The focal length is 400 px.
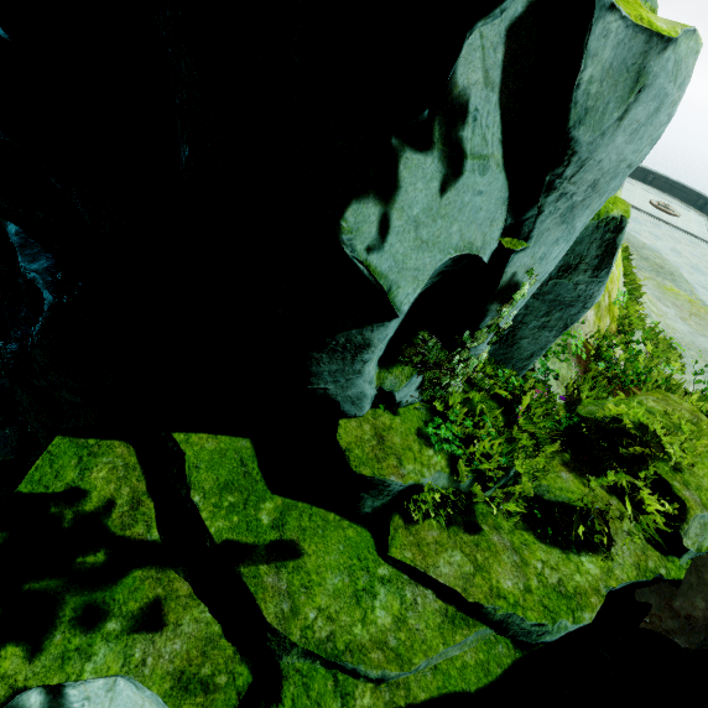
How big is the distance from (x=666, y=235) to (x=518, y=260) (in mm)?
22523

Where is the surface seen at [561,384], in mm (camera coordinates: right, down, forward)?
(3875, 579, 7239)

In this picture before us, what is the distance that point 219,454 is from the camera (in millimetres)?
5170

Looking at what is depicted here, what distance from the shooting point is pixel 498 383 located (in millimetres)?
6047

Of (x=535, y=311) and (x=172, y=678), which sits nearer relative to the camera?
(x=172, y=678)

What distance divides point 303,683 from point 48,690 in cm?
226

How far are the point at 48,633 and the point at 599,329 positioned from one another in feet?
30.6

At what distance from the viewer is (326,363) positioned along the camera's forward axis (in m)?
4.17

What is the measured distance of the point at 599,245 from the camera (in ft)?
17.0

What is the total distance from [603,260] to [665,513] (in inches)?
144

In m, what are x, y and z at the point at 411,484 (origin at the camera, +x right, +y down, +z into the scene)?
(0.69, 1.57, 4.66)

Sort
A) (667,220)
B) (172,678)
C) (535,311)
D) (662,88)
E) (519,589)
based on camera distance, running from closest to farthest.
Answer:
1. (662,88)
2. (172,678)
3. (519,589)
4. (535,311)
5. (667,220)

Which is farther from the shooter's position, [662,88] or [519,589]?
[519,589]

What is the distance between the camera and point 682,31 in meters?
3.21

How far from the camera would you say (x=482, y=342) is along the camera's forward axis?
15.7ft

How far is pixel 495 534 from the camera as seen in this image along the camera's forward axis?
16.5 ft

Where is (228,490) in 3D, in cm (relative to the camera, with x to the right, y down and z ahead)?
(-155, 170, 490)

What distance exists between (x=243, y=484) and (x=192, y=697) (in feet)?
6.79

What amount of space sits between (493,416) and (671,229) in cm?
2365

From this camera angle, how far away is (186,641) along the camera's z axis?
4057 millimetres

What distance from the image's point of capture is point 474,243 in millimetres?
3775

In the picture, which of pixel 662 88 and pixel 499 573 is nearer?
pixel 662 88

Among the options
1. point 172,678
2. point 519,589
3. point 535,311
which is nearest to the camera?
point 172,678
